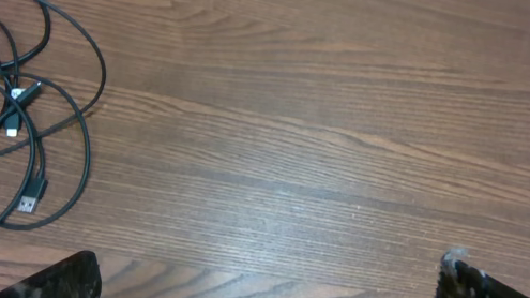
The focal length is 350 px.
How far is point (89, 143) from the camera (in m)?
0.314
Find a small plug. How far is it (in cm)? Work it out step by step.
Location: (35, 187)
Edge pixels: (25, 211), (40, 178)
Span in the image = sqrt((40 - 25)**2 + (211 - 178)**2) = 36 px
Physical span ~ 3.0 cm
Depth = focal length * physical span / span in the image = 350 * 3.0 / 36 = 29.2 cm
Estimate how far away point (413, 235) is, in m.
0.359
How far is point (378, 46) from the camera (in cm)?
44.0
